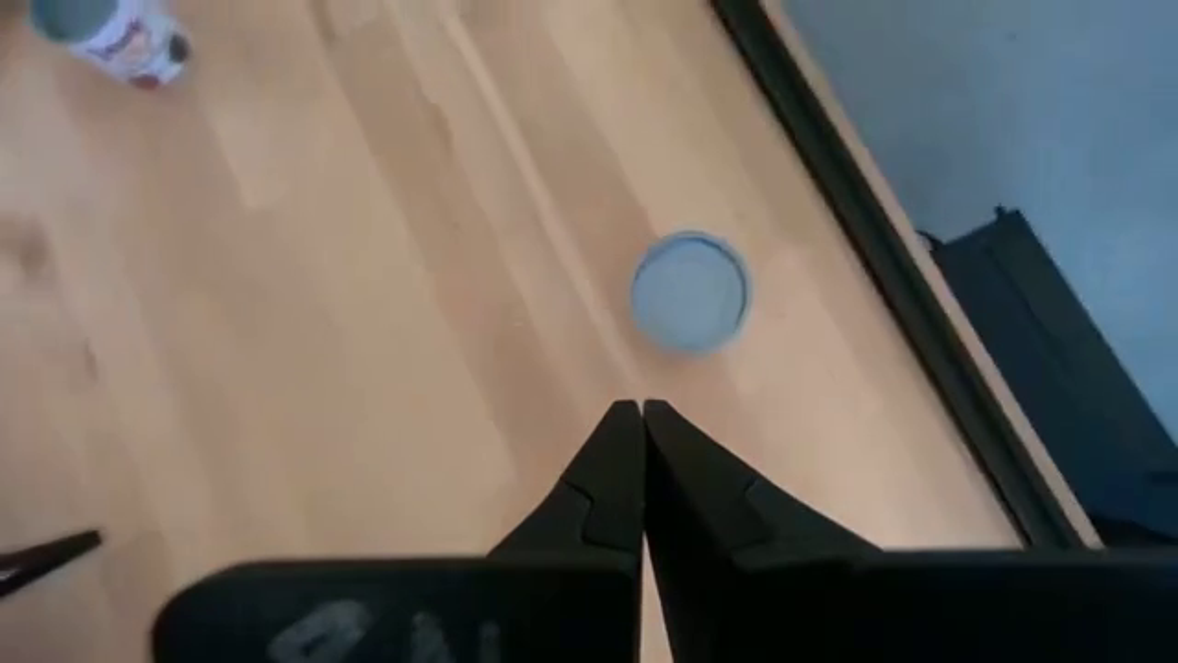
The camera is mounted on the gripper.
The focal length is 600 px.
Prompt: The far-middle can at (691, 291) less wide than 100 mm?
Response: yes

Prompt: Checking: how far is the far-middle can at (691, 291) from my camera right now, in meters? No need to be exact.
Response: around 0.31 m

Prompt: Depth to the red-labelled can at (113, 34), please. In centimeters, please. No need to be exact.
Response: around 37 cm

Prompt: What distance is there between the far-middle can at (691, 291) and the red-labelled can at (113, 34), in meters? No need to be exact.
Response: around 0.39 m

